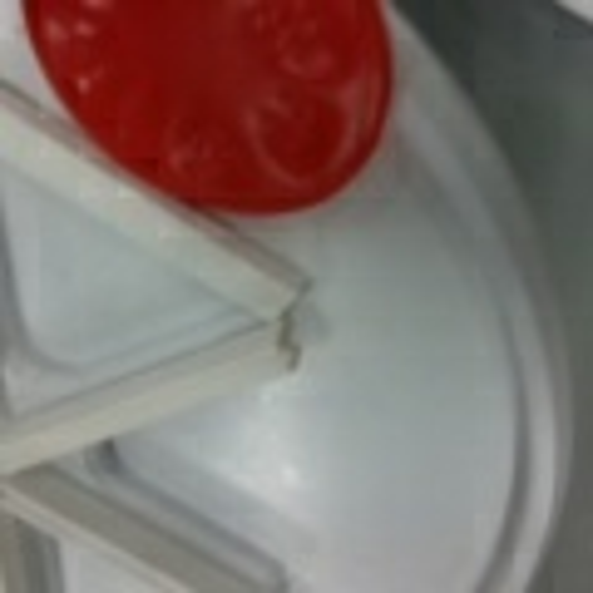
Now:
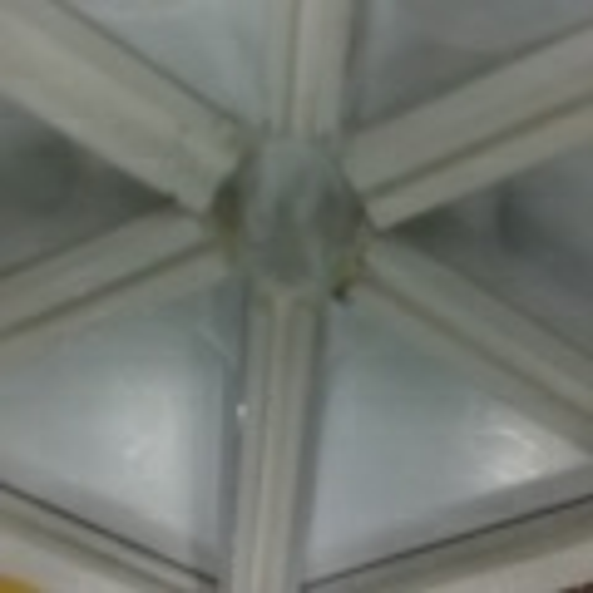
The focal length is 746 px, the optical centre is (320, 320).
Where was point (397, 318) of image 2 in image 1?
[22, 516]
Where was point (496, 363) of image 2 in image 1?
[76, 540]
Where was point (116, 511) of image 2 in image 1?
out of view
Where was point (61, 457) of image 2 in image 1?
out of view
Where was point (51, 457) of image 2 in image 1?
out of view
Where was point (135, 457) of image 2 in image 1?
out of view
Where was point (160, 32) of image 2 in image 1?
out of view
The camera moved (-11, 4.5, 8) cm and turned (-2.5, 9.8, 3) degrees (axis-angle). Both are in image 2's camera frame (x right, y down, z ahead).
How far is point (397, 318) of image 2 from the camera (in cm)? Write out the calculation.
Match in image 1: (22, 516)
Lens distortion: small
Corrected for the turn = (22, 516) rotated by (2.5, -9.8, -3) degrees = (-123, 517)
Parallax in x = -123 - 397 = -520 px
Pixels from centre = -123 - 320 = -443 px
Depth = (focal length * move right - pixels from centre * move ahead) / parallax = (746 * (-11) - (-443) * 8) / (-520) = (-8206 - (-3544)) / (-520) = -4662 / (-520) = 9.0 cm
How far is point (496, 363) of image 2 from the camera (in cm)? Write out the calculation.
Match in image 1: (76, 540)
Lens distortion: small
Corrected for the turn = (76, 540) rotated by (2.5, -9.8, -3) degrees = (-59, 536)
Parallax in x = -59 - 496 = -555 px
Pixels from centre = -59 - 320 = -379 px
Depth = (focal length * move right - pixels from centre * move ahead) / parallax = (746 * (-11) - (-379) * 8) / (-555) = (-8206 - (-3032)) / (-555) = -5174 / (-555) = 9.3 cm
